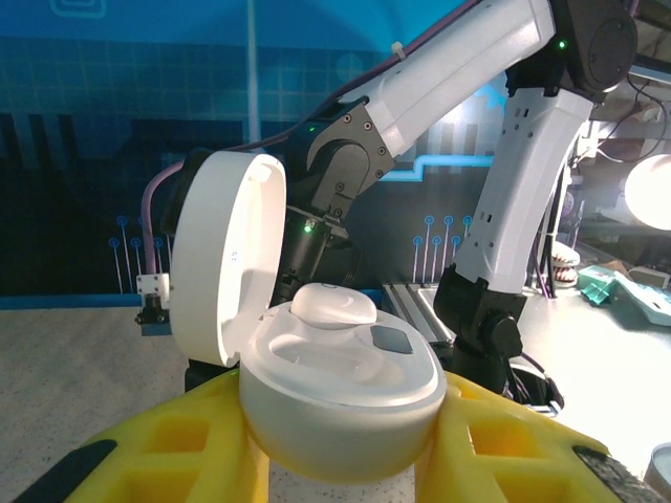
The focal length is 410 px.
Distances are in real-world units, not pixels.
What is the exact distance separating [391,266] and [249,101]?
37.7cm

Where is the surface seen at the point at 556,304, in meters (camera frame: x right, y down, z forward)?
(0.388, 0.094, 0.712)

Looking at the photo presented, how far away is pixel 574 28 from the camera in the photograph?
32.2 cm

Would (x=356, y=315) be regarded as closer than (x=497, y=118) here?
Yes

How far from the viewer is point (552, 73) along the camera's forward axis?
13.92 inches

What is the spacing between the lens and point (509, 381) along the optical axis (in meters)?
0.471

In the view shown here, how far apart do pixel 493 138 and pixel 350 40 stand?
0.958 feet

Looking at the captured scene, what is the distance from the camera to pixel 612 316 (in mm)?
671

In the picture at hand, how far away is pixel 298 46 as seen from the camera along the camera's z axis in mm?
624

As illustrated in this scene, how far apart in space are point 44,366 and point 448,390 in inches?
23.47

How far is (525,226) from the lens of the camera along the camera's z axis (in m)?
0.388

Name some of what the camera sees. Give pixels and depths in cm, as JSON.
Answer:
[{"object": "open charging case", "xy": [336, 402], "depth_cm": 6.2}]

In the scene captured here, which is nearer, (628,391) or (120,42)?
(628,391)

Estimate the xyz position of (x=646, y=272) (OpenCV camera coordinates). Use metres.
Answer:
(0.596, 0.042, 0.773)

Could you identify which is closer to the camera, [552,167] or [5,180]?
[552,167]

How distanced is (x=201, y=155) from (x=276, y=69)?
1.356 ft

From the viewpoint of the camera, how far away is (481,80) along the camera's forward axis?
0.329 m

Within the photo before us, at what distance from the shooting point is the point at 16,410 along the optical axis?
438 mm
